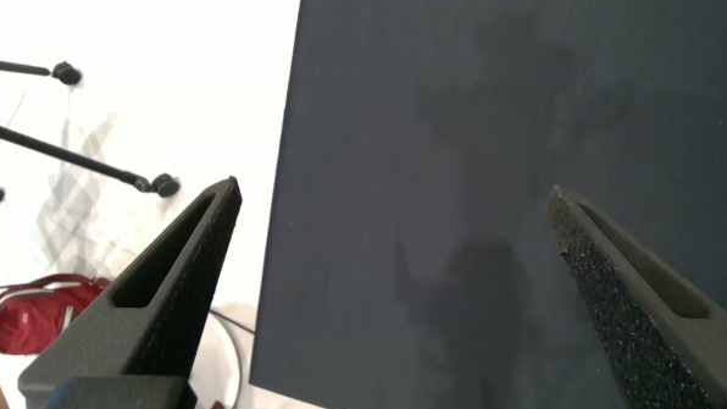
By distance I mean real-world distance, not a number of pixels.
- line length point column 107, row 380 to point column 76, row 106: 200.1 cm
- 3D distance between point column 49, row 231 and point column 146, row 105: 71.8 cm
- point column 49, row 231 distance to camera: 165.5 cm
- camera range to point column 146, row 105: 151.3 cm
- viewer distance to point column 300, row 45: 47.6 cm
